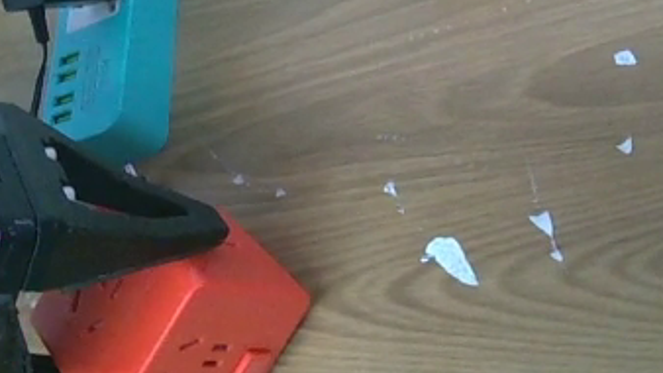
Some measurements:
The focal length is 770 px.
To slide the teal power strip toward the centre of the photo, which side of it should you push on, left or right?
left
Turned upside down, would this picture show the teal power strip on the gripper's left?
no
